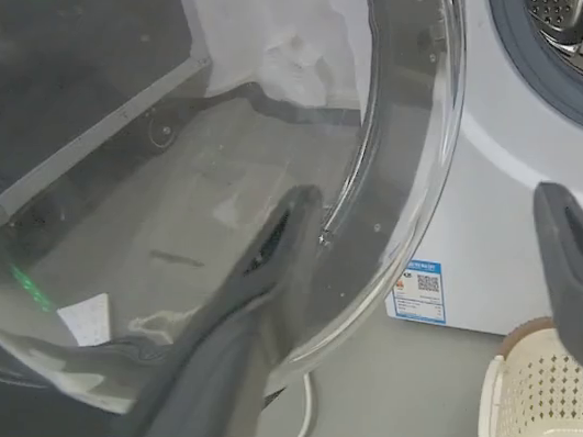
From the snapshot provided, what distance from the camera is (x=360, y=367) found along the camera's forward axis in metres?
0.71

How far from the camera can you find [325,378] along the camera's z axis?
28.20 inches

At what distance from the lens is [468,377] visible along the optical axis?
25.62 inches

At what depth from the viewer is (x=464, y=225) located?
565 mm

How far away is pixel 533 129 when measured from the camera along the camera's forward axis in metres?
0.48

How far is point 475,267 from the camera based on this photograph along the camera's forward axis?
1.962 ft

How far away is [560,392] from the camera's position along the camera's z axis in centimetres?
54.7

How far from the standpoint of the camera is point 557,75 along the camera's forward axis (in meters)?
0.43
